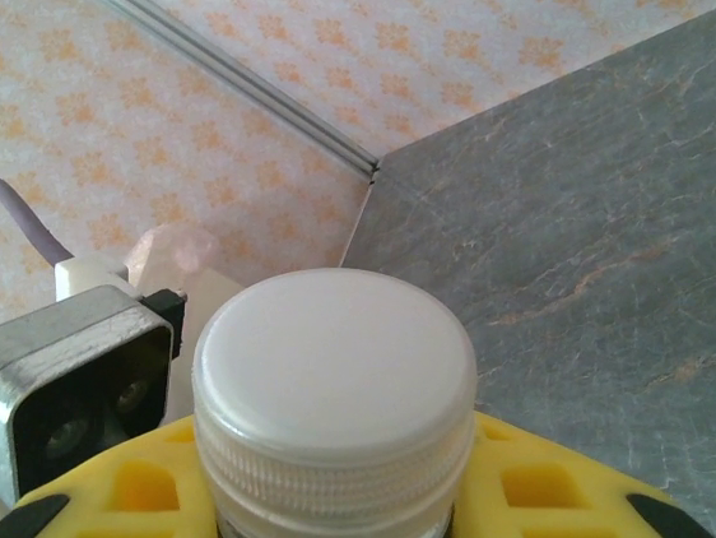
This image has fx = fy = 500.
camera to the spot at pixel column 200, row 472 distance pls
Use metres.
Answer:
The spot at pixel column 200, row 472 sits about 0.070 m away.
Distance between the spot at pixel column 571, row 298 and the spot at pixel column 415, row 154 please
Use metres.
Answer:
0.425 m
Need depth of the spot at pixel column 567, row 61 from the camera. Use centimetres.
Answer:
57.7 cm.
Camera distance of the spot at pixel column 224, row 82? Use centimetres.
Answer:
Somewhere near 82.7 cm.
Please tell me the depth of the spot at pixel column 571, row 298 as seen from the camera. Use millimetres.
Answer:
Close to 439 mm.
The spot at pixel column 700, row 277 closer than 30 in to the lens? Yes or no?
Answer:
Yes
